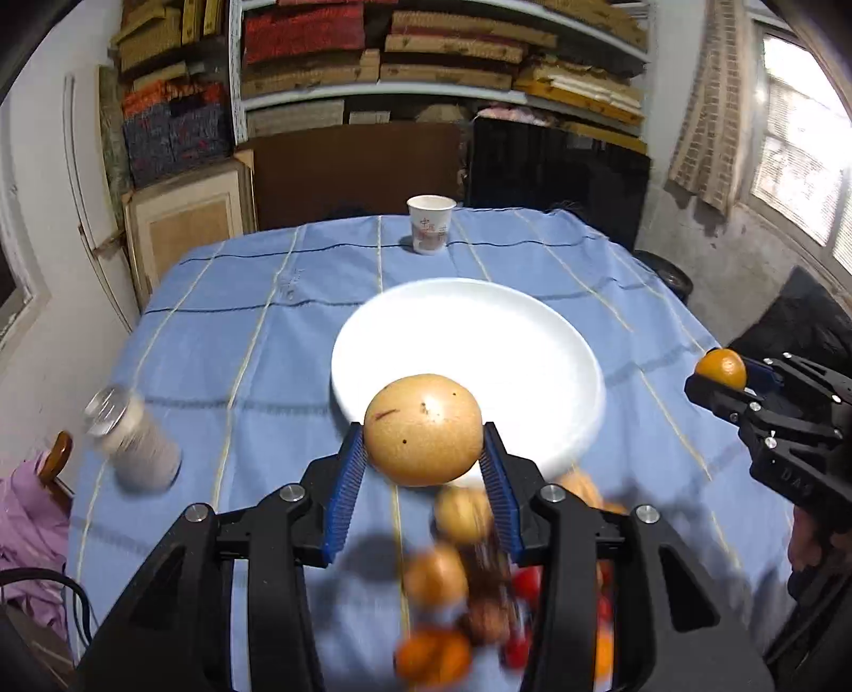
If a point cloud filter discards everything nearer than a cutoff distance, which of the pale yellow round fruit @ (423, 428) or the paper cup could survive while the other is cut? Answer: the paper cup
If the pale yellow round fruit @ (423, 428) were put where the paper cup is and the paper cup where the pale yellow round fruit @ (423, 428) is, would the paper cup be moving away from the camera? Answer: no
